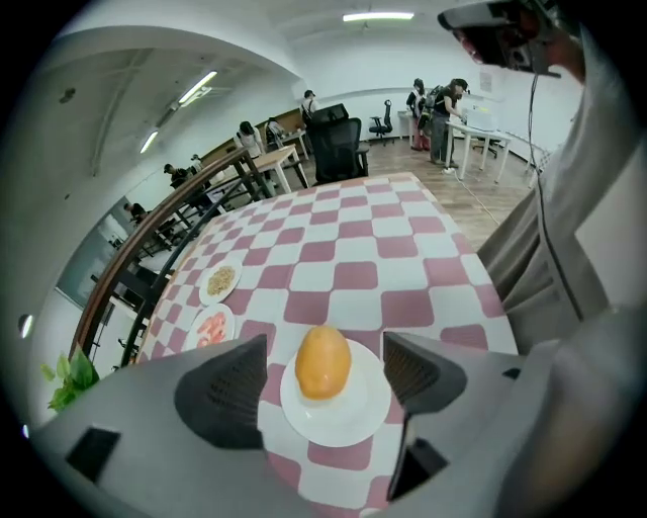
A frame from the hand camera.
Input: distance camera point (206,143)
In centimetres, please. Roughly is fine.
Output: The camera is 349 cm from point (206,143).
Input: distance camera point (421,197)
In centimetres, please. Roughly is fine.
Output: The camera is 40 cm from point (421,197).
Input: distance camera point (425,270)
In centimetres, please. Roughly is fine.
Output: The camera is 26 cm from point (425,270).
